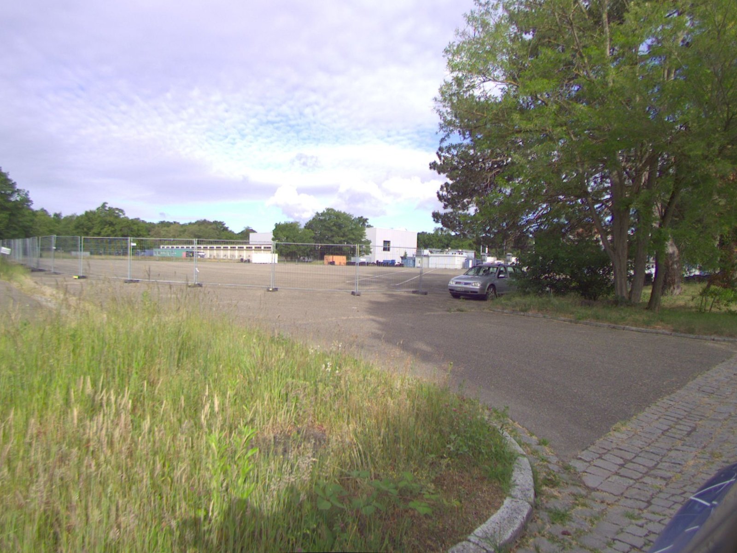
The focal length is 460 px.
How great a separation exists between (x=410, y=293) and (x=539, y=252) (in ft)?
18.9

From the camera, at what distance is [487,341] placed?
8679 millimetres

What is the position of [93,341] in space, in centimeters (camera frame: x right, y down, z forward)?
(-242, 55, 387)

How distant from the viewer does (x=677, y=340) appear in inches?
402

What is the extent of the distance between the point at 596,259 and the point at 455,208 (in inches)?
329

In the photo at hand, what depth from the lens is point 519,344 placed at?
27.9ft

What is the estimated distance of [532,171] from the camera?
13.9m

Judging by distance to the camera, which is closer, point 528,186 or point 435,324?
point 435,324

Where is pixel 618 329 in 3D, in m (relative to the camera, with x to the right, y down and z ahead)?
(6.04, 1.25, 11.59)

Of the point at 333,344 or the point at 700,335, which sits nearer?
the point at 333,344

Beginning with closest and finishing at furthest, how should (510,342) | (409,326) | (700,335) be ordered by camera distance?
1. (510,342)
2. (409,326)
3. (700,335)

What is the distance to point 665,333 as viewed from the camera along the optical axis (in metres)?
11.0

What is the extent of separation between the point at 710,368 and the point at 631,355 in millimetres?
1049

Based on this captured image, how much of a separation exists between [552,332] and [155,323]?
8.12 metres

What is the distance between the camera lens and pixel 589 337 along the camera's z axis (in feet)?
32.5

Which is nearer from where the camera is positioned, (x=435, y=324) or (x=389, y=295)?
(x=435, y=324)

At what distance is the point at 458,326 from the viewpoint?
1041 centimetres

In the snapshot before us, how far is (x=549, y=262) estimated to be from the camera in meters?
16.6

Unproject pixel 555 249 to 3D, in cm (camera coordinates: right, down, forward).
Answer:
(600, -83, 1521)

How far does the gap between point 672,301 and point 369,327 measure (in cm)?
1417

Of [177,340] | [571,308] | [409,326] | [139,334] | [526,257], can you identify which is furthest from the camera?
[526,257]

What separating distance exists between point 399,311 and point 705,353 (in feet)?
23.0

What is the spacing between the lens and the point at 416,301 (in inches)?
655
